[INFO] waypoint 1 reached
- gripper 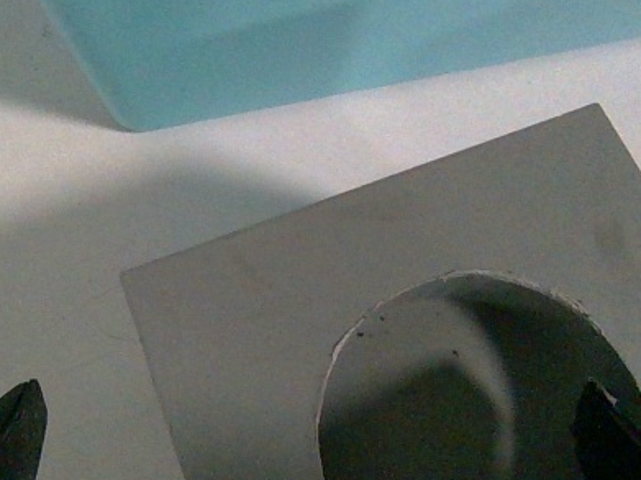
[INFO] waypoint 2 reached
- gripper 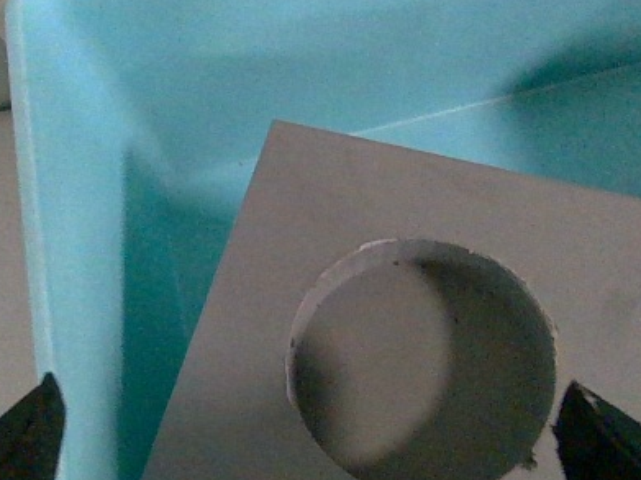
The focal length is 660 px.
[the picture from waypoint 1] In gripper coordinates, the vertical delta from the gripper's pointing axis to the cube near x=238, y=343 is 0.3 inches up.
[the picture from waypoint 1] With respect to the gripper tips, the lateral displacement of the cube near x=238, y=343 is 0.3 inches left.
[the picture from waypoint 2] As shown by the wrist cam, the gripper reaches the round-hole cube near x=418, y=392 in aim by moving down.
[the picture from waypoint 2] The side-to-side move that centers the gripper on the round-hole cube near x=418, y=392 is 1.1 inches right.
